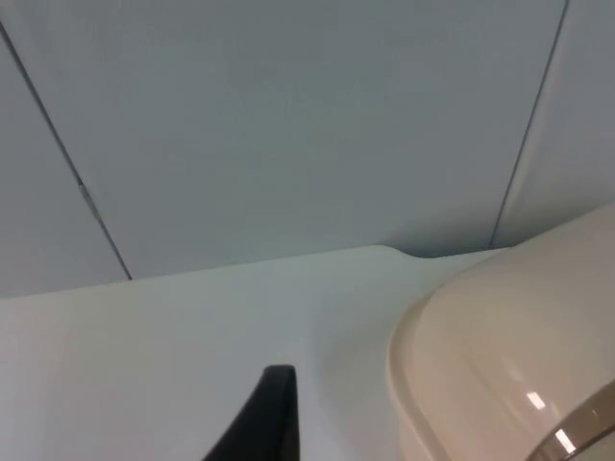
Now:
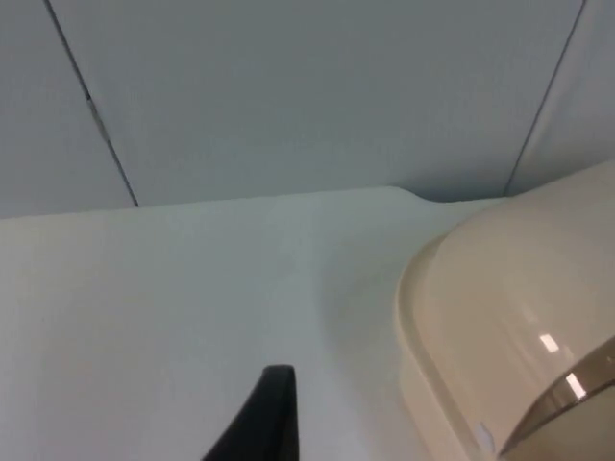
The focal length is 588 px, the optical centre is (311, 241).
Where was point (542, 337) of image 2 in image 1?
[529, 395]
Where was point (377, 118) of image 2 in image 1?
[359, 183]
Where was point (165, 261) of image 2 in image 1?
[160, 334]
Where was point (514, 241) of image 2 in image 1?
[495, 300]
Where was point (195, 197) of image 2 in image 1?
[187, 268]
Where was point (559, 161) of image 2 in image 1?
[539, 212]
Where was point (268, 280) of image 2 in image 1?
[263, 347]
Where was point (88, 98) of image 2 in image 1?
[80, 183]
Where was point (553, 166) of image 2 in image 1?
[533, 217]
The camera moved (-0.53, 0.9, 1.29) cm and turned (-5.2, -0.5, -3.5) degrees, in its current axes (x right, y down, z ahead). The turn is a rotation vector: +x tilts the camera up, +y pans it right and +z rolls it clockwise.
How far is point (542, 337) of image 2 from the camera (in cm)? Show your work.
Match in image 1: (529, 395)
Lens distortion: small
With the camera's turn undone = (529, 395) rotated by (5.2, 0.5, 3.5) degrees = (522, 352)
Shift in x = 522 − 542 = -20 px
Pixels from centre = 522 − 311 = 211 px
Depth = (focal length × move right − pixels from centre × move ahead) ÷ shift = (588 × (-0.53) − 211 × 1.29) ÷ (-20) = (-311.64 − 272.19) ÷ (-20) = -583.83 ÷ (-20) = 29.2 cm
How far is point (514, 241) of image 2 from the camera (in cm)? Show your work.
Match in image 1: (495, 300)
Lens distortion: small
With the camera's turn undone = (495, 300) rotated by (5.2, 0.5, 3.5) degrees = (497, 258)
Shift in x = 497 − 514 = -17 px
Pixels from centre = 497 − 311 = 186 px
Depth = (focal length × move right − pixels from centre × move ahead) ÷ shift = (588 × (-0.53) − 186 × 1.29) ÷ (-17) = (-311.64 − 239.94) ÷ (-17) = -551.58 ÷ (-17) = 32.4 cm
